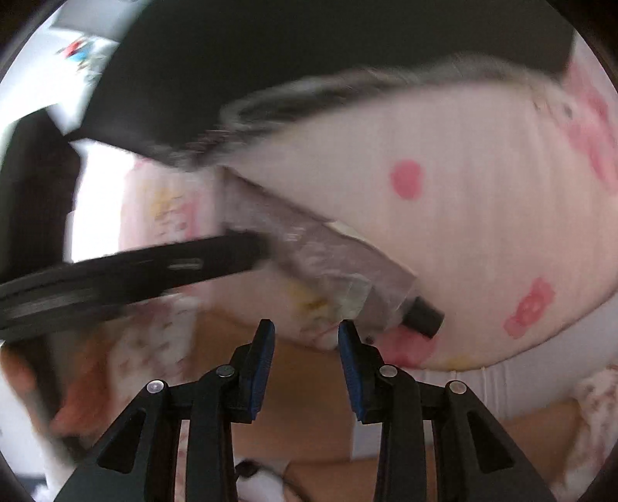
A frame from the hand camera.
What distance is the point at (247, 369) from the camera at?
Its depth is about 8.0 cm.
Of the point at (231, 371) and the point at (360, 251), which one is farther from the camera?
I'd go with the point at (360, 251).
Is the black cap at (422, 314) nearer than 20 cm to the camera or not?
Yes
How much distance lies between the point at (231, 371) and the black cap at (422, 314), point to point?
Around 9.4 cm, point to point.
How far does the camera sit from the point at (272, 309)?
I'd estimate 15.6 cm.
